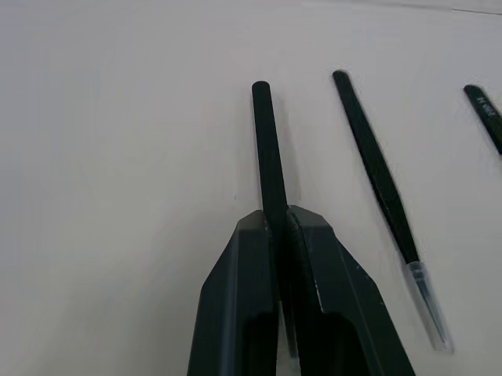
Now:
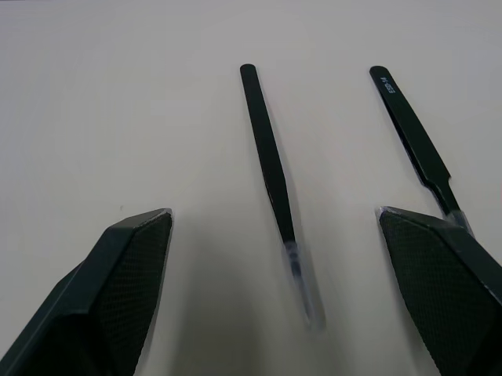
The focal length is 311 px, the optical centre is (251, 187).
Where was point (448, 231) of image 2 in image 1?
on the gripper
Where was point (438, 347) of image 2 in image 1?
on the gripper
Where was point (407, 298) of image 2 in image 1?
on the gripper
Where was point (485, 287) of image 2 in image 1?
on the gripper
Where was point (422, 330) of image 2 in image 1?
on the gripper
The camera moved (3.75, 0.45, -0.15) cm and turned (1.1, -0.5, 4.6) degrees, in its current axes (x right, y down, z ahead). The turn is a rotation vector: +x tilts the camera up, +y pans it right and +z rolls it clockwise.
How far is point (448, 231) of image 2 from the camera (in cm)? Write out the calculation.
In image 1: it moves with the camera, so can't triangulate
Depth by eye ≈ 7.0 cm
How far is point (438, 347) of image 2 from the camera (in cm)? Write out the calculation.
In image 1: it moves with the camera, so can't triangulate
Depth by eye ≈ 6.9 cm
